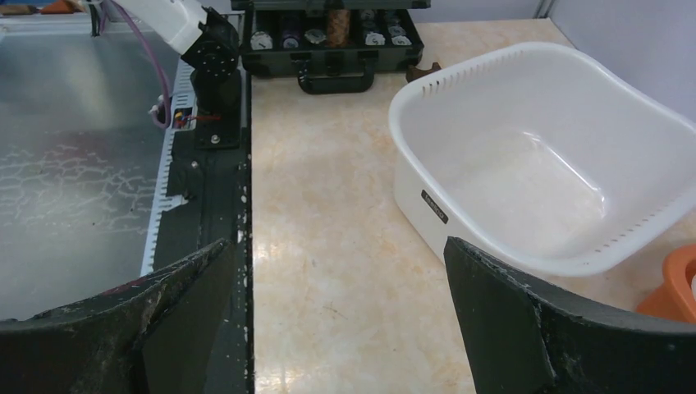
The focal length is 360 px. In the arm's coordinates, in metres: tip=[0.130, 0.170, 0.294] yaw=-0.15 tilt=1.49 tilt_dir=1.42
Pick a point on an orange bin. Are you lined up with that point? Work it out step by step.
Orange bin: pixel (670, 303)
Going straight down, the gripper lands at: (326, 374)
Error right in the picture ≈ 0.355 m
Error up in the picture ≈ 0.055 m
Picture right, in the arm's axes = (cos(yaw), sin(yaw)) = (cos(-0.15), sin(-0.15)) = (0.989, -0.149)
Picture up, in the arm's axes = (-sin(yaw), cos(yaw)) = (0.149, 0.989)
Move = error right × picture right + error up × picture up = 0.355 × (0.989, -0.149) + 0.055 × (0.149, 0.989) = (0.359, 0.002) m
New position = tip + move = (0.130, 0.170) + (0.359, 0.002) = (0.489, 0.172) m
Length of the move = √(0.359² + 0.002²) = 0.359 m
Lined up (within 0.02 m)? 0.359 ≥ 0.02, so no
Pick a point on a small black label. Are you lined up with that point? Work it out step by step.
Small black label: pixel (446, 217)
Going straight down, the gripper lands at: (326, 374)
Error right in the picture ≈ 0.120 m
Error up in the picture ≈ 0.134 m
Picture right, in the arm's axes = (cos(yaw), sin(yaw)) = (cos(-0.15), sin(-0.15)) = (0.989, -0.149)
Picture up, in the arm's axes = (-sin(yaw), cos(yaw)) = (0.149, 0.989)
Move = error right × picture right + error up × picture up = 0.120 × (0.989, -0.149) + 0.134 × (0.149, 0.989) = (0.139, 0.115) m
New position = tip + move = (0.130, 0.170) + (0.139, 0.115) = (0.269, 0.285) m
Length of the move = √(0.139² + 0.115²) = 0.180 m
Lined up (within 0.02 m)? 0.180 ≥ 0.02, so no
